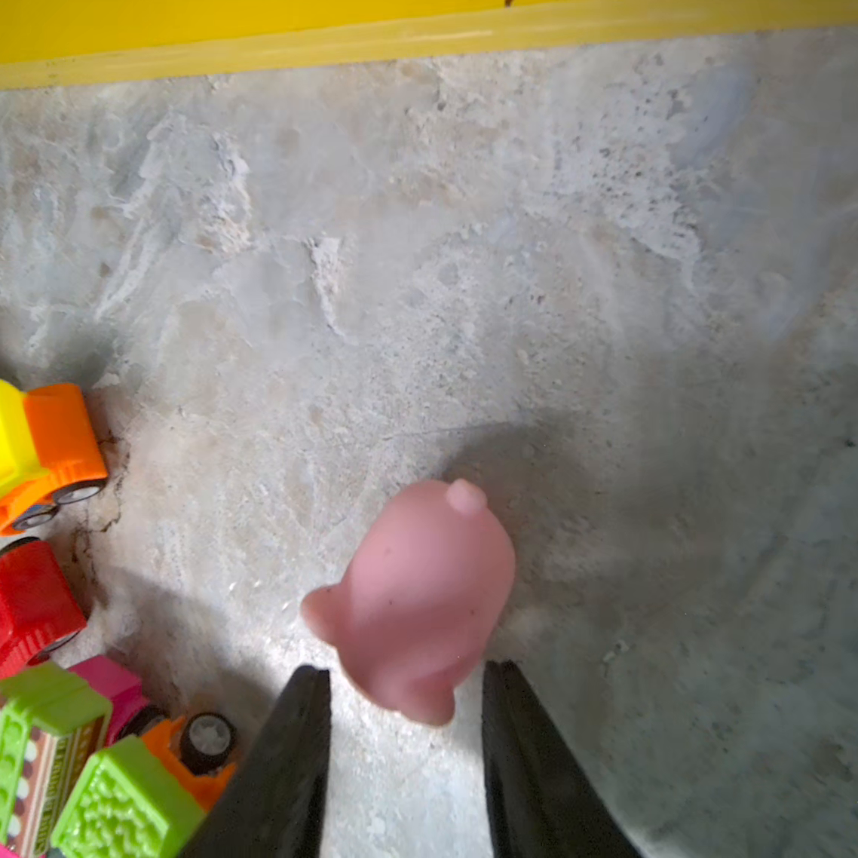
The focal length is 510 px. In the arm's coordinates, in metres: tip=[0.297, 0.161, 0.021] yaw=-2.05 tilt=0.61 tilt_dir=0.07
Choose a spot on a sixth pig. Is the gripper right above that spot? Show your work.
Sixth pig: pixel (423, 596)
Spot straight below the gripper: (397, 689)
Offset right in the picture ≈ 0.006 m
Offset up in the picture ≈ 0.018 m
Picture right, in the arm's axes = (cos(yaw), sin(yaw)) = (cos(-2.05), sin(-2.05)) = (-0.461, -0.887)
Picture up, in the arm's axes = (-sin(yaw), cos(yaw)) = (0.887, -0.461)
Move = offset right × picture right + offset up × picture up = 0.006 × (-0.461, -0.887) + 0.018 × (0.887, -0.461) = (0.013, -0.014) m
Target = tip + move = (0.297, 0.161) + (0.013, -0.014) = (0.310, 0.147) m
Length of the move = √(0.013² + (-0.014)²) = 0.019 m
Lined up (within 0.02 m)? 0.019 < 0.02, so yes
